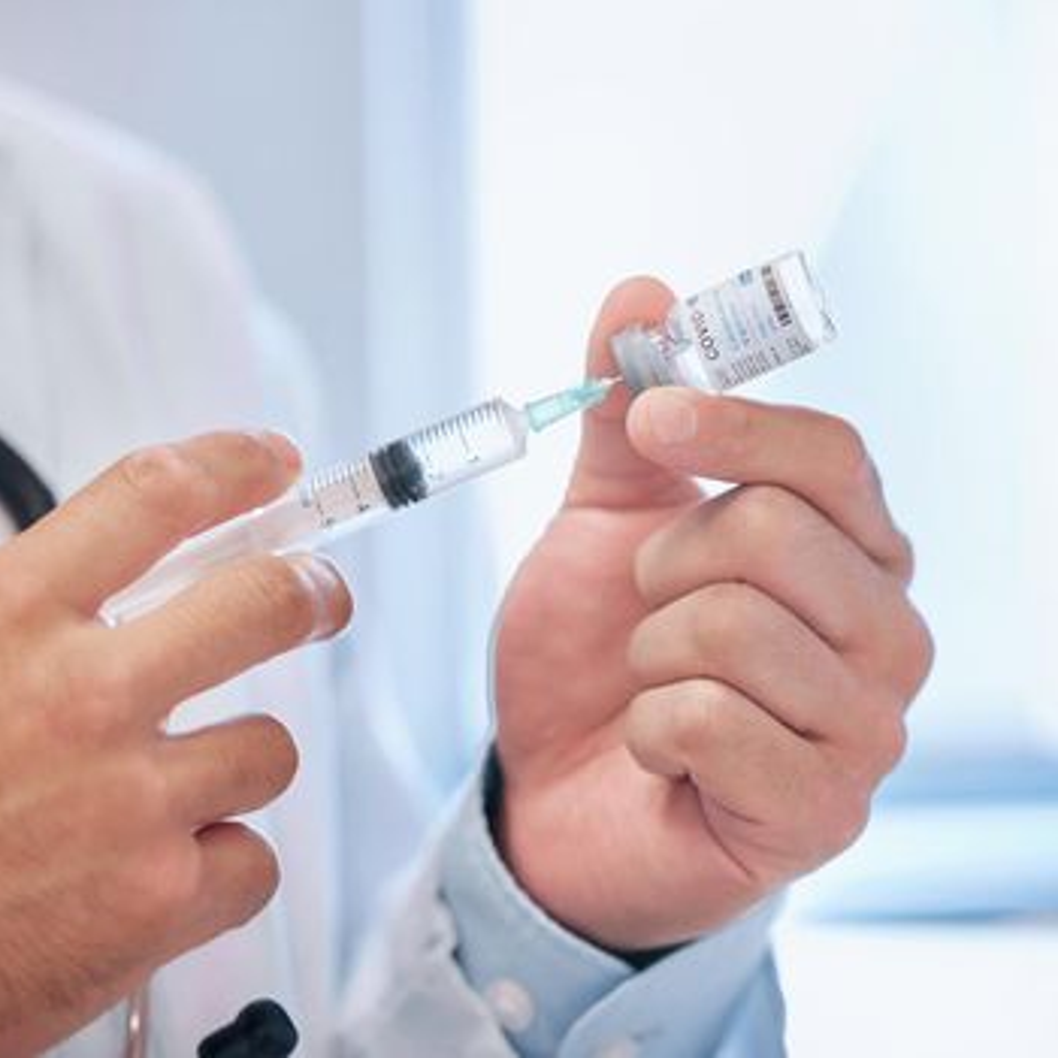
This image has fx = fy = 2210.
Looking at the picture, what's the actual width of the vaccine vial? 0.015 meters.
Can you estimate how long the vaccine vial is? 0.033 meters.
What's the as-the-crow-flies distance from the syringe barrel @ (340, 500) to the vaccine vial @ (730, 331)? 0.070 meters.
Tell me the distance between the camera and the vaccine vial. 0.341 meters.
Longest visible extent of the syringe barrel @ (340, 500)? 0.077 meters.
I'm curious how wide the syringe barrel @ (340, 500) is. 0.010 meters.
